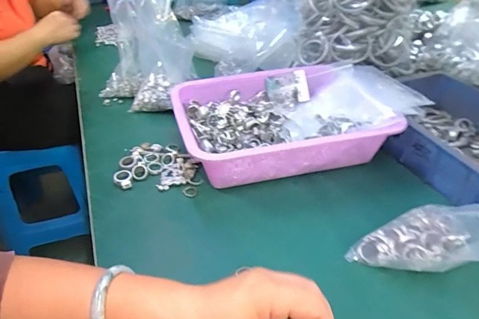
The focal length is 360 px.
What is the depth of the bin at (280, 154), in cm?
56.3
